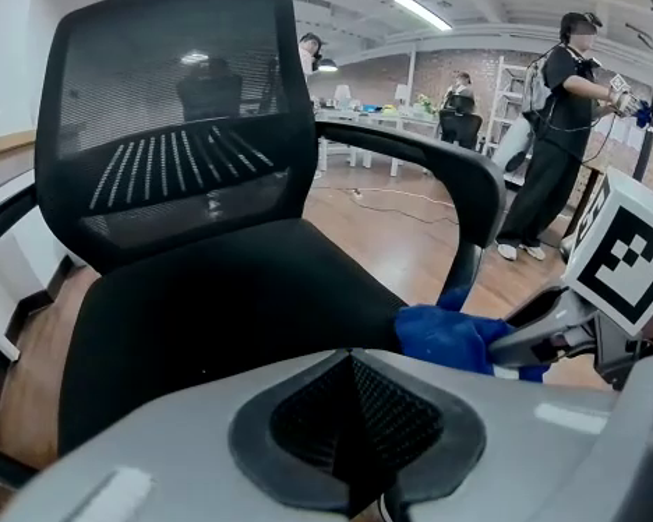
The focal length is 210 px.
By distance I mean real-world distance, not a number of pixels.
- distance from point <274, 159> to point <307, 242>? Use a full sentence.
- Between point <274, 159> and point <307, 242>, the distance is 0.165 metres.
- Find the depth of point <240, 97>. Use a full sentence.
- Point <240, 97> sits 0.293 metres from the camera.
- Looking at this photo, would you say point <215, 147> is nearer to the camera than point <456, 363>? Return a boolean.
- False
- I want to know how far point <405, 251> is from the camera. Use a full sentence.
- The distance from the camera to point <405, 251> is 1.167 metres.
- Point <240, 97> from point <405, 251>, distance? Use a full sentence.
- A string stretched from point <240, 97> to point <405, 251> would measure 1.089 metres.
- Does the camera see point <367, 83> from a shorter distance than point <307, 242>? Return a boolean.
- False
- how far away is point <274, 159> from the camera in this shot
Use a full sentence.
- In this image, the depth of point <274, 159> is roughly 0.352 metres.
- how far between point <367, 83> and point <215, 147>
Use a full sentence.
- A string stretched from point <367, 83> to point <215, 147> would measure 5.596 metres.
